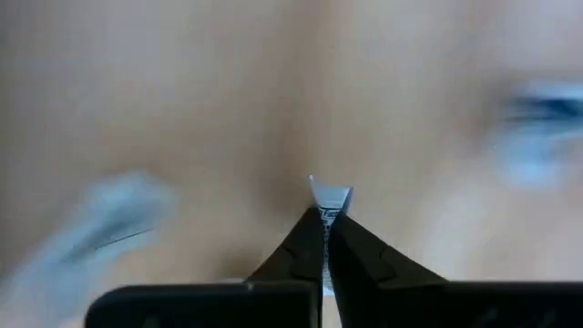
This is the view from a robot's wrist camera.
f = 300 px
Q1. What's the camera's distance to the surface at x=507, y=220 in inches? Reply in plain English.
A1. The surface at x=507, y=220 sits about 4.9 in away.

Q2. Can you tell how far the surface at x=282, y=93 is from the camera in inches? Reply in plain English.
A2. Looks like 3.5 in.

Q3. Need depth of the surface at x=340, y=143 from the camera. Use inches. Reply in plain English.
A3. Looks like 3.8 in.

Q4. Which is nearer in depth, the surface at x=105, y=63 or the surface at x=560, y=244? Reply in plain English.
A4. The surface at x=105, y=63 is in front.

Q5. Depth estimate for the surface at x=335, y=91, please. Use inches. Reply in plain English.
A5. About 3.6 in from the camera.

